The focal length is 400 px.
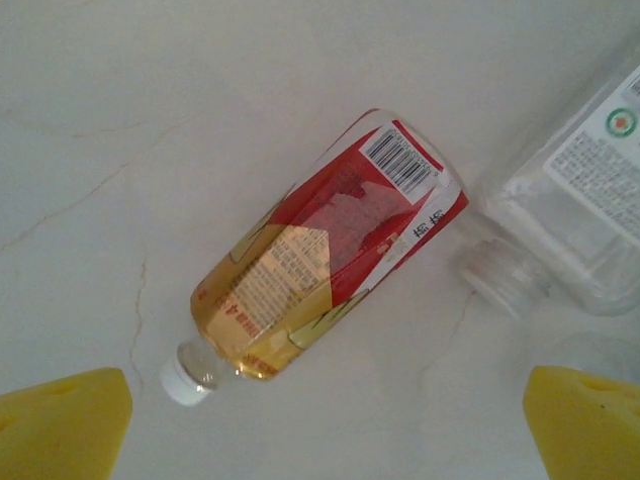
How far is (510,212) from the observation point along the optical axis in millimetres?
178

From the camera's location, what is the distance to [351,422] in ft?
0.781

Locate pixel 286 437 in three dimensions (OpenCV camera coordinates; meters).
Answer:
(-0.021, 0.122, 0.245)

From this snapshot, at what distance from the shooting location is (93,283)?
27.3 cm

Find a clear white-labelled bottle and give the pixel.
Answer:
(582, 190)

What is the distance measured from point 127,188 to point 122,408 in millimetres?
211

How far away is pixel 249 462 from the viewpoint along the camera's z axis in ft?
0.817

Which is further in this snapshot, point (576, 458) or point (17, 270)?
point (17, 270)

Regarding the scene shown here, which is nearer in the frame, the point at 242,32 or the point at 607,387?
the point at 607,387

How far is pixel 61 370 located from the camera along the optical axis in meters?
0.276

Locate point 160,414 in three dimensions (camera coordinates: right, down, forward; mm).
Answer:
(-106, 116, 261)

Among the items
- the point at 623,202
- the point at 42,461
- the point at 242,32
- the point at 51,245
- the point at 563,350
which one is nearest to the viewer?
the point at 42,461

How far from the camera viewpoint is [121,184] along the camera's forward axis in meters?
0.271

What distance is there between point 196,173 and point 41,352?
0.170 metres

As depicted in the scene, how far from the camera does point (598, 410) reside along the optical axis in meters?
0.071

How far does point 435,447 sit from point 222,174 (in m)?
0.210

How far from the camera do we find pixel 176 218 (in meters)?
0.263

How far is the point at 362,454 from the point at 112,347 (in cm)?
17.8

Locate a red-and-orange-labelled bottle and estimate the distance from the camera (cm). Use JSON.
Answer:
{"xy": [329, 246], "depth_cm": 17.8}
